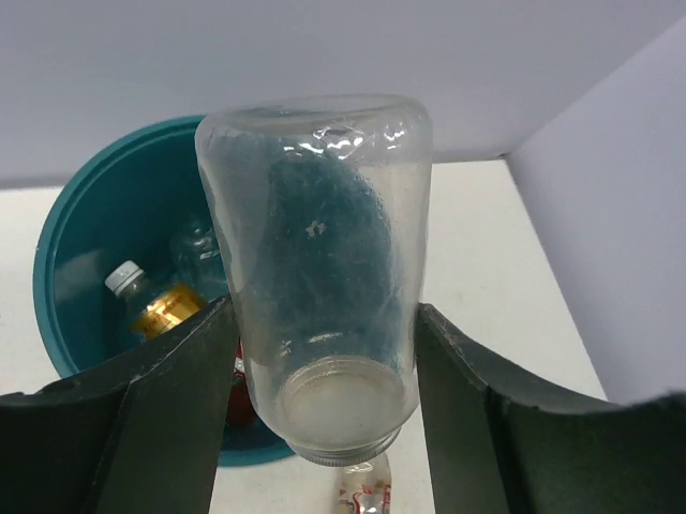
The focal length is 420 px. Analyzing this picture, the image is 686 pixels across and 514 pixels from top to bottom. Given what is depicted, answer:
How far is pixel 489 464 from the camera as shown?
0.070 metres

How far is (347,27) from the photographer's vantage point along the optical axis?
1.344 ft

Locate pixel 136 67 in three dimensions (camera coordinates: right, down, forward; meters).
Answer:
(-0.186, -0.177, 0.380)

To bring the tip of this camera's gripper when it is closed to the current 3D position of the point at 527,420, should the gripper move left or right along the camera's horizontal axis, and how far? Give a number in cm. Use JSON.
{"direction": "right", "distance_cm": 3.0}

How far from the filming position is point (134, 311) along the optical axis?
1.174ft

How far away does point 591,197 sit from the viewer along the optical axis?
75.0 centimetres

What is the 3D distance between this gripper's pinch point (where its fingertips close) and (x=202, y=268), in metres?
0.302

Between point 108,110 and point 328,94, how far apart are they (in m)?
0.238

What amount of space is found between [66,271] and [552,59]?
24.85 inches

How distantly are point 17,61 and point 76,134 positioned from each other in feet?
0.341

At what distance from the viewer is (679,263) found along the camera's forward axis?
0.650m

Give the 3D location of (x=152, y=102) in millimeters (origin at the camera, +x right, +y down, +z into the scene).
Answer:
(-192, -163, 427)

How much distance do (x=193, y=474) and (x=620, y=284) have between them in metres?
0.822

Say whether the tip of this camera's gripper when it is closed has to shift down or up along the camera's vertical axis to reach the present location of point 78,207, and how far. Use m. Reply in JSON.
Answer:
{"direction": "up", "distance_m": 0.051}

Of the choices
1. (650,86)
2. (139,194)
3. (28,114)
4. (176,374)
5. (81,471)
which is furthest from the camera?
(650,86)

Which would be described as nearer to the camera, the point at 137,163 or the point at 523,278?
the point at 137,163

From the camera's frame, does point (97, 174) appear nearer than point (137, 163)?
Yes

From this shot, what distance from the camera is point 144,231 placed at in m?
0.369

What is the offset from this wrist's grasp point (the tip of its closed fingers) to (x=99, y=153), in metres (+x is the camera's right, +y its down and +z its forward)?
(-0.146, -0.085, 0.111)

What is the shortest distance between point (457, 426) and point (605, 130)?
0.791 m

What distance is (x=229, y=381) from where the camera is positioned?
0.133m

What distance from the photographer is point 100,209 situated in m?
0.289

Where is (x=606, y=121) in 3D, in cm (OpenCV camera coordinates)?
(44.7, -23.7, 70.2)

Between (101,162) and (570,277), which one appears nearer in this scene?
(101,162)

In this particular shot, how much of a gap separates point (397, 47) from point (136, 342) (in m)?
0.400

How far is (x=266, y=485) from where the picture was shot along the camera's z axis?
48.5 cm

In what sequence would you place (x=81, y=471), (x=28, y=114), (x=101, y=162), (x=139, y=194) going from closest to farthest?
(x=81, y=471) → (x=101, y=162) → (x=139, y=194) → (x=28, y=114)
